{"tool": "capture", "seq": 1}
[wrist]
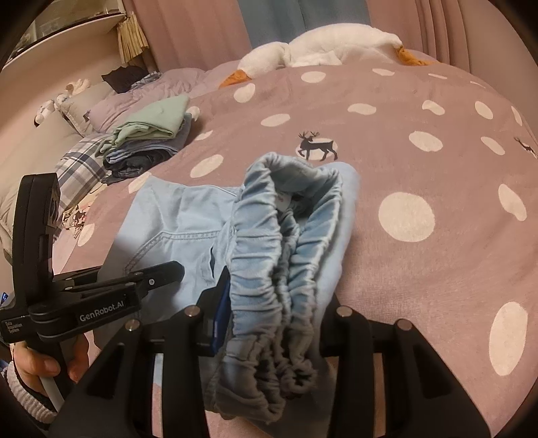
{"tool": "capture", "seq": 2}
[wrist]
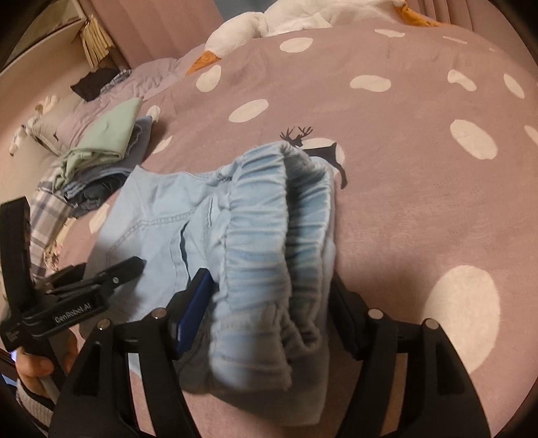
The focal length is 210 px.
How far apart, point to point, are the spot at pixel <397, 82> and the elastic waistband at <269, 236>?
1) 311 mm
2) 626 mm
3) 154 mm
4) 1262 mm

1)

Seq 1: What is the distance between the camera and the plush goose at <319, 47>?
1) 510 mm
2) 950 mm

1)

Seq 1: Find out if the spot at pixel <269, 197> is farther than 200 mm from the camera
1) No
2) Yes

1)

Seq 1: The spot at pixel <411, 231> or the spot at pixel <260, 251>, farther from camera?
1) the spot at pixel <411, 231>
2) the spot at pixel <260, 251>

1)

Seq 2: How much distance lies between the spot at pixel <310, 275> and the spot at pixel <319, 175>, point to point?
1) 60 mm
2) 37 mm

1)

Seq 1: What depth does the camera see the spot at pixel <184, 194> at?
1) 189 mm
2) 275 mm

1)

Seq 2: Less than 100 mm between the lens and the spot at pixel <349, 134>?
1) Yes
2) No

2)

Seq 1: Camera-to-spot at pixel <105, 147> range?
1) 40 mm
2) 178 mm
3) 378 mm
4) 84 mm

3)

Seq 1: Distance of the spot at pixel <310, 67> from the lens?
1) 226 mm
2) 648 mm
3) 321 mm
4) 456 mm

4)

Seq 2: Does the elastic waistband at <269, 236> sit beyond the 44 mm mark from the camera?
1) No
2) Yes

2)

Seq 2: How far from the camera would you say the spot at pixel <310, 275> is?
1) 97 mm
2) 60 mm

1)

